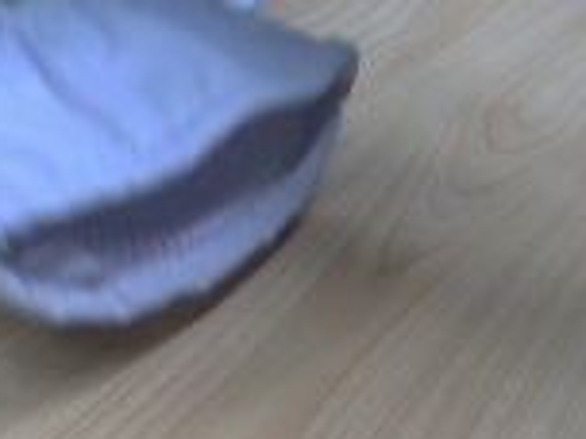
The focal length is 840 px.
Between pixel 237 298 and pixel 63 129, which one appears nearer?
pixel 63 129

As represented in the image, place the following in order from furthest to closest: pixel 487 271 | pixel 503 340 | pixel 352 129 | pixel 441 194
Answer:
pixel 352 129 > pixel 441 194 > pixel 487 271 > pixel 503 340

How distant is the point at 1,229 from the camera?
5.78 inches

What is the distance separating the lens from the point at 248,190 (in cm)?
19.3

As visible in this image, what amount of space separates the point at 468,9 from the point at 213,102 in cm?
21.6

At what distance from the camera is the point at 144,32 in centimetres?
18.8

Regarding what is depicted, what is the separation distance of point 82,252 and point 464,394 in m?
0.09

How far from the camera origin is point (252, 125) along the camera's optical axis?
0.18 metres

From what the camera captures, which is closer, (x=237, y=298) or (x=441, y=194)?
(x=237, y=298)

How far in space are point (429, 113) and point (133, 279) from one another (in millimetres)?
145

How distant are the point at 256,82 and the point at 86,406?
3.08 inches

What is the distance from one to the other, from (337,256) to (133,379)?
2.62 inches

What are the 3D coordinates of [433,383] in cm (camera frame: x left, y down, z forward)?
(-3.0, 3.5, 17.9)

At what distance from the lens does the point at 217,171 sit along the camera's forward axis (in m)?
0.18

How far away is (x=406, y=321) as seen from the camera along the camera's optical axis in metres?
0.20

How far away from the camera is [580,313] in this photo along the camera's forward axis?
0.671 ft

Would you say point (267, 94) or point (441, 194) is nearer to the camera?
point (267, 94)

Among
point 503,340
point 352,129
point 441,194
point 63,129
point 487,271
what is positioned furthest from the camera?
point 352,129

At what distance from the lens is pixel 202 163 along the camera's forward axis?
6.87 inches

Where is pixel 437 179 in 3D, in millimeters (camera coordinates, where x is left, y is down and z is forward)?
(-42, -11, 251)

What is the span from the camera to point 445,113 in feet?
0.94

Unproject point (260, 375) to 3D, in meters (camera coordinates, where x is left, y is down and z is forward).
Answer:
(0.007, 0.033, 0.175)

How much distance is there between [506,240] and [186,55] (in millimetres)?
99
